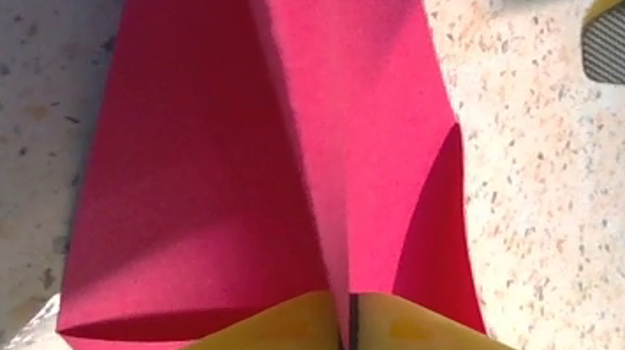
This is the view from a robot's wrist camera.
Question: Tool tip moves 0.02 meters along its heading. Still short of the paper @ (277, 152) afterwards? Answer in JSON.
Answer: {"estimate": true}

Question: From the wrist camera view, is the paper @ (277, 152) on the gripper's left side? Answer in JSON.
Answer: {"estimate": true}

